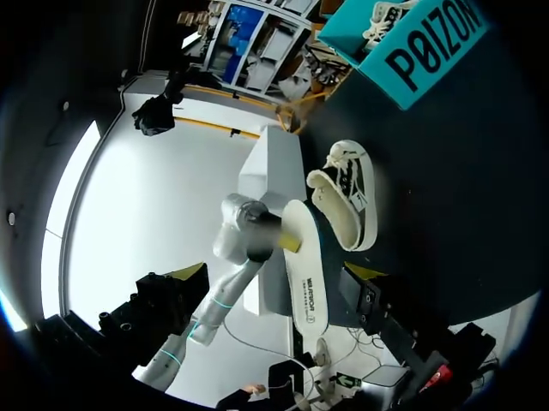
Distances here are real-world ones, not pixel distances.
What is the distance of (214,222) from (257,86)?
70.63 inches

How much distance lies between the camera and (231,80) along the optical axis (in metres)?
1.918

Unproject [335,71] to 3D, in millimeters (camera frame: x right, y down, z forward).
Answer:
(581, -1278, 1341)

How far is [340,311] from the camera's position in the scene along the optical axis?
1.169 feet

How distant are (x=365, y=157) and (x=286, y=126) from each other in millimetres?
2072

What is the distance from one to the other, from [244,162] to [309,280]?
5.964 feet

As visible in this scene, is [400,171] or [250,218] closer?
[400,171]

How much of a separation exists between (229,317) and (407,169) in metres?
1.698

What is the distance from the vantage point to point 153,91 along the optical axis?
1591 mm

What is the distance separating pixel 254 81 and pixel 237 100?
1.098ft

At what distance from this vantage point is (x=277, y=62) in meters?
1.698

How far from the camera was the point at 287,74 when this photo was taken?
6.570 feet

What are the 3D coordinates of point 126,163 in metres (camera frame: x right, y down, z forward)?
(-1.546, -0.409, 1.374)

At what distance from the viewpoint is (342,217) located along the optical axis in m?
0.355

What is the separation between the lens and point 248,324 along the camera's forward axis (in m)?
1.420

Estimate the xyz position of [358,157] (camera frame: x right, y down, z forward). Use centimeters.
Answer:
(17.3, -9.8, 34.6)

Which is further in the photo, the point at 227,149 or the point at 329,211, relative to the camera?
the point at 227,149

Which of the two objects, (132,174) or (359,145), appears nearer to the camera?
(359,145)

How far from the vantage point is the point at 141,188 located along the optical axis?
4.545ft

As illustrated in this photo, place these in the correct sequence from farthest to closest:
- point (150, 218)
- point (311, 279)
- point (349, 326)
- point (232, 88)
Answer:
point (232, 88) → point (150, 218) → point (349, 326) → point (311, 279)

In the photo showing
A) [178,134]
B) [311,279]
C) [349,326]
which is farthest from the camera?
[178,134]

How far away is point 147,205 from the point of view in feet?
4.491

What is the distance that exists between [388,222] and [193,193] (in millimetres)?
1649
